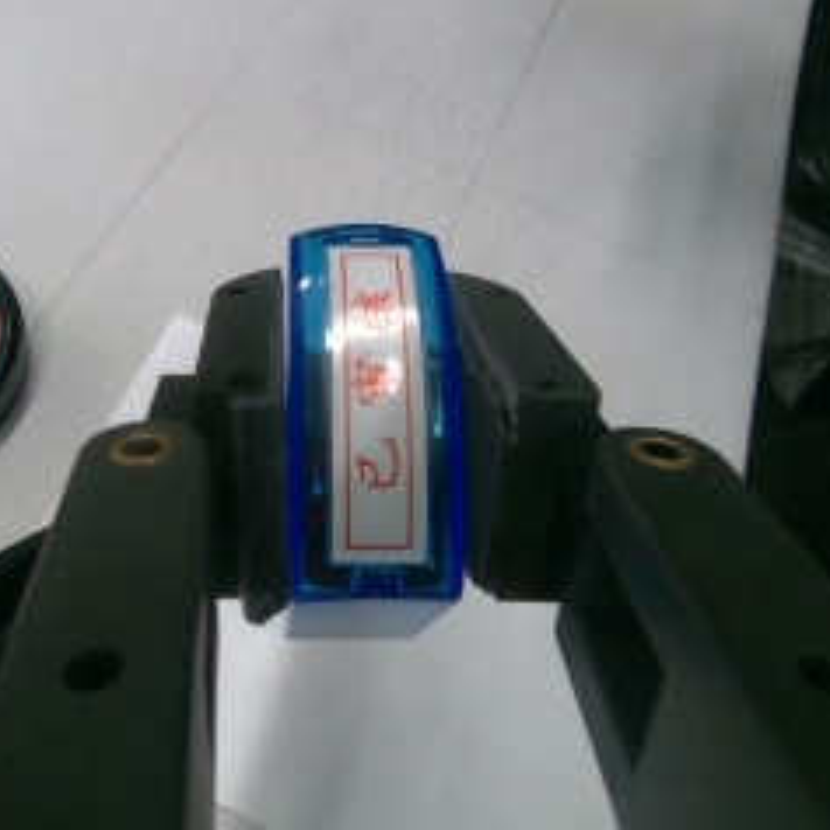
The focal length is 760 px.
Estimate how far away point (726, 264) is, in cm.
26.2
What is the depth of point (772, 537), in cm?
6.5
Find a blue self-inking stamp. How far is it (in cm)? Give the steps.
Location: (376, 509)
Endpoints: (288, 430), (460, 430)
Apparent size = 460 - 288 = 172 px
Actual size ≈ 2.0 cm
Depth = focal length × actual size / apparent size = 760 × 2.0 / 172 = 8.8 cm
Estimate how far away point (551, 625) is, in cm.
19.0
